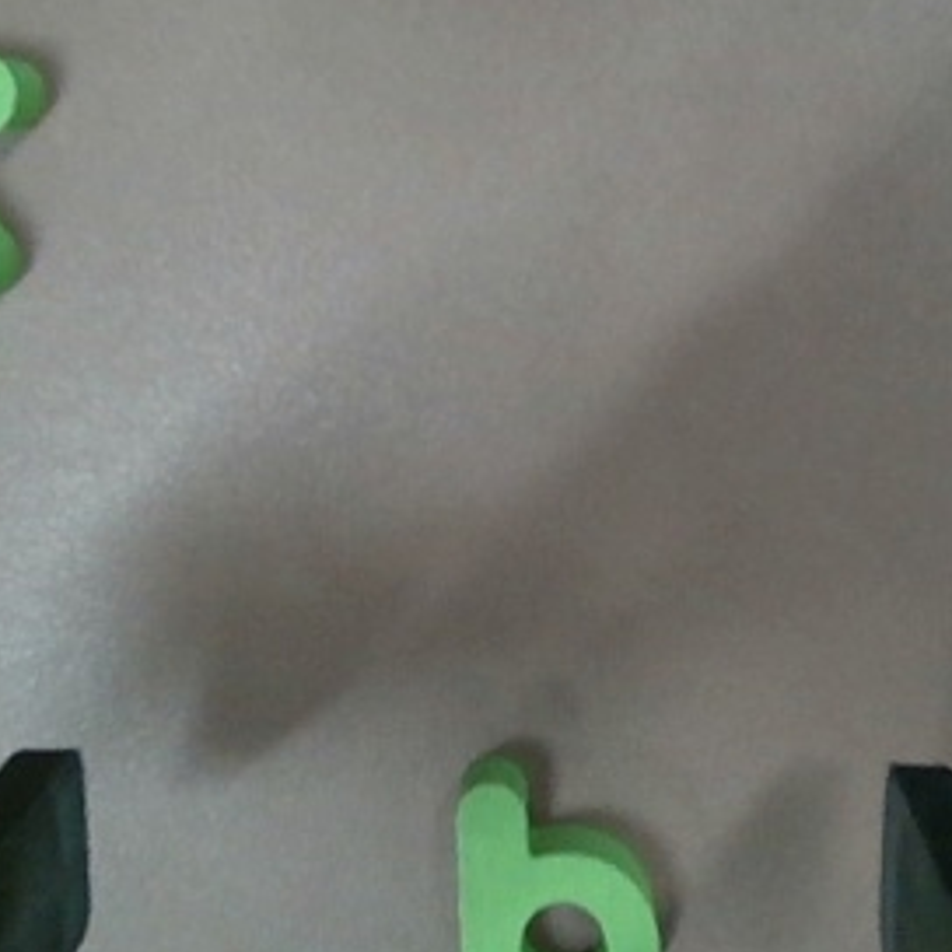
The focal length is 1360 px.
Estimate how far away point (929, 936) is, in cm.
13.0
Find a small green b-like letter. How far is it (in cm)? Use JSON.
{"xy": [526, 869], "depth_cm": 16.3}
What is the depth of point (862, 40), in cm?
16.3
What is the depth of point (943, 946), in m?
0.125
